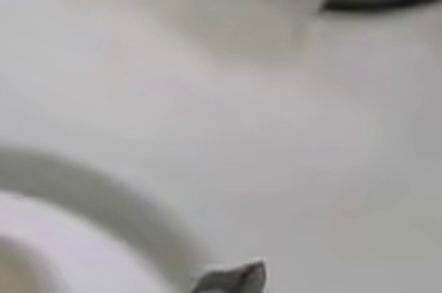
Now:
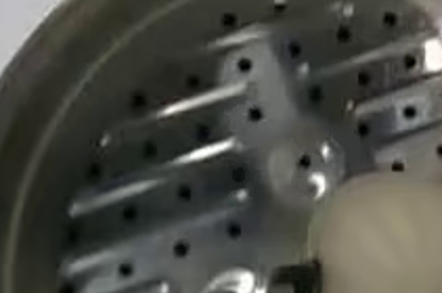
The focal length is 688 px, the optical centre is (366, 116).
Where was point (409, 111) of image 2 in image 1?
out of view
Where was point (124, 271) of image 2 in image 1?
out of view
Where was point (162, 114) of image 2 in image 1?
out of view
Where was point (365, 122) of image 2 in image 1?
out of view
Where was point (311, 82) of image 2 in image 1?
out of view
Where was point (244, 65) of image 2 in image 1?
out of view
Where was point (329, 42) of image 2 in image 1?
out of view
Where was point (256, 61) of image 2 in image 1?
out of view
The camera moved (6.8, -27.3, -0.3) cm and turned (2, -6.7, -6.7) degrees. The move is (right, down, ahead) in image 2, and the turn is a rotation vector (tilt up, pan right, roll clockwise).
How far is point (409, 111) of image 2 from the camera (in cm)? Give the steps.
In image 1: out of view, so can't triangulate
Depth by eye ~ 33.7 cm
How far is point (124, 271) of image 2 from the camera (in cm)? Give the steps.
In image 1: out of view, so can't triangulate
Depth by eye ~ 30.2 cm
